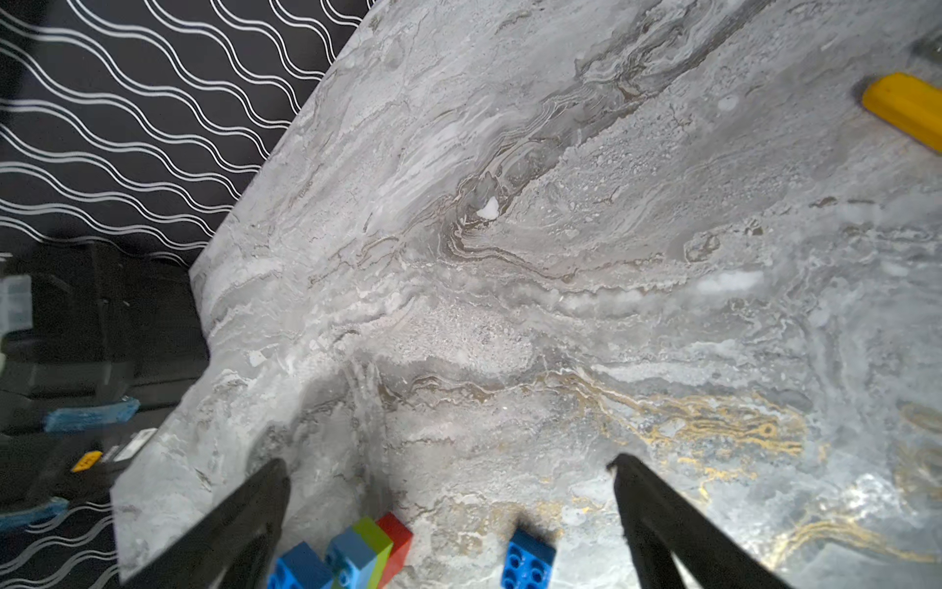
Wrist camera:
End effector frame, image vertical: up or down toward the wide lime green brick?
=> down
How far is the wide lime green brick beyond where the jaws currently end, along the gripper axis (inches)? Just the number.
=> 3.8
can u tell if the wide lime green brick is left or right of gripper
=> left
